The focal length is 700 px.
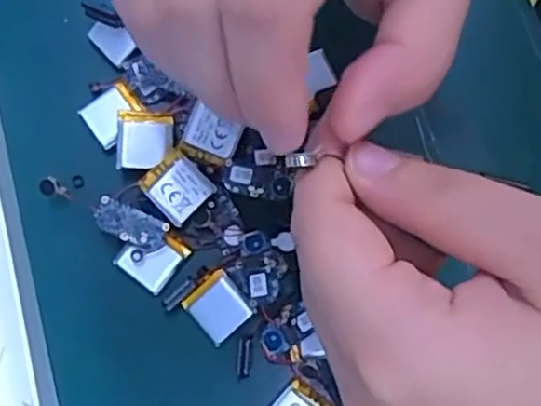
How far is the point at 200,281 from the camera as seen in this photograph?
0.865 feet

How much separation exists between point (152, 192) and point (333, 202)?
0.378 ft

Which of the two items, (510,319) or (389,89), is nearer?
(510,319)

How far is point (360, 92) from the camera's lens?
0.171m

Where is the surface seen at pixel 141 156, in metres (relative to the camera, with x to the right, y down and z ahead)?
(-0.050, -0.018, 0.269)

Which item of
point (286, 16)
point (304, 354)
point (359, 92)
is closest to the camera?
point (286, 16)

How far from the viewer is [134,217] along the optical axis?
0.264m

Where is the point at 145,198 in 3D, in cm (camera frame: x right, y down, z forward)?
(-4.8, -0.2, 26.6)

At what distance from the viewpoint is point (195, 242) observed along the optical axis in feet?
0.882

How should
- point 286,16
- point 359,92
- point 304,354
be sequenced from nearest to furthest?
point 286,16
point 359,92
point 304,354

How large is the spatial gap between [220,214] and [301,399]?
0.249 ft

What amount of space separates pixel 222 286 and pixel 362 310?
0.119m

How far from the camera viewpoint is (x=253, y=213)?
27.1 cm

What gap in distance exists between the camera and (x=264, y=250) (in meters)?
0.260

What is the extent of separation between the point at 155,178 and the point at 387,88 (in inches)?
4.79

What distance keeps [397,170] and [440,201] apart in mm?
15

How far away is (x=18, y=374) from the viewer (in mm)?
260

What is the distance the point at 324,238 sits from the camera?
0.162 meters

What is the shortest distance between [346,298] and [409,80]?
5.8 cm

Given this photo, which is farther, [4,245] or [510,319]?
[4,245]

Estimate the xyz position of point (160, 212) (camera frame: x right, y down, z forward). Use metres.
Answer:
(-0.042, 0.004, 0.266)

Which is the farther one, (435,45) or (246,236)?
(246,236)

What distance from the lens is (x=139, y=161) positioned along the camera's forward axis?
26.9 centimetres
